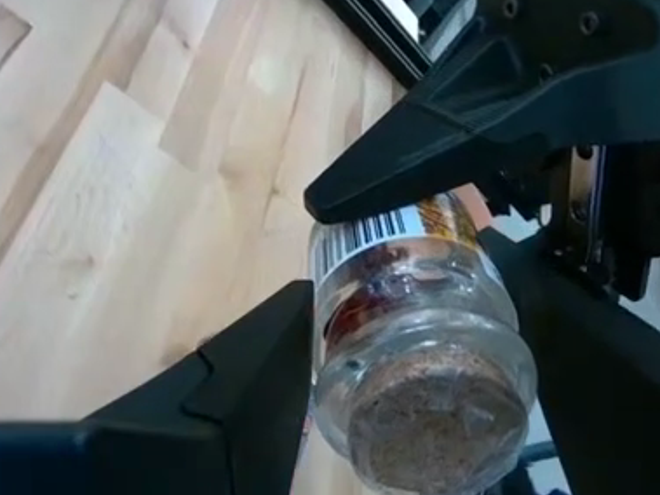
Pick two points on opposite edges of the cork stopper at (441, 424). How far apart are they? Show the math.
True span ≈ 2.5 cm
Opposite edges: (349, 424), (525, 424)
Apparent span = 525 - 349 = 176 px
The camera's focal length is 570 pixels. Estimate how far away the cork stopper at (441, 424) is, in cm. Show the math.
Distance = focal length × true span / apparent span = 570 × 2.5 / 176 = 8.1 cm
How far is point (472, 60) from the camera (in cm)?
12.8
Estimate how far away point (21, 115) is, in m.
0.272
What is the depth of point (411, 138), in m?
0.119
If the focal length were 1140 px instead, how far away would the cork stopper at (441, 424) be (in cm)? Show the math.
Distance = focal length × true span / apparent span = 1140 × 2.5 / 176 = 16.2 cm
